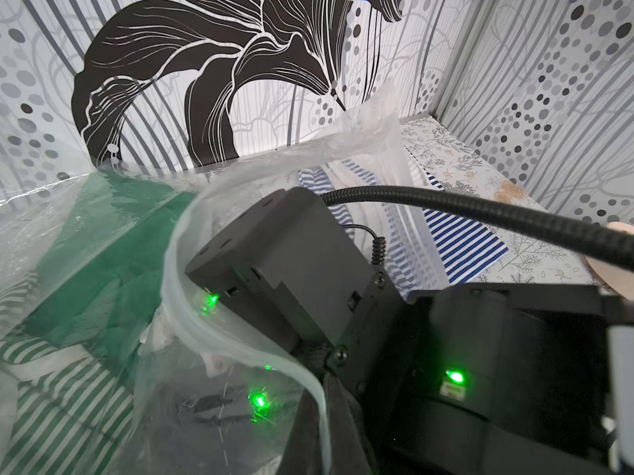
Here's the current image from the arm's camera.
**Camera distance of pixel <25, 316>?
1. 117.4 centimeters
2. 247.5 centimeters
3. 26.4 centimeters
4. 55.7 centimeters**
3

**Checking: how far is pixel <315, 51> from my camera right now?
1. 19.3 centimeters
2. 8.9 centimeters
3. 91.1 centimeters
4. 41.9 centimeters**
4

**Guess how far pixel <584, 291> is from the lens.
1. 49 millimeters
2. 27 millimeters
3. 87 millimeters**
3

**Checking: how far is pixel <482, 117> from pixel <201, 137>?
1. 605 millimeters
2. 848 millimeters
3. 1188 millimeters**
1

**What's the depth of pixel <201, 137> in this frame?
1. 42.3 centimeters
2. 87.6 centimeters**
1

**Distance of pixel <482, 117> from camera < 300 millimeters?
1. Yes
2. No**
2

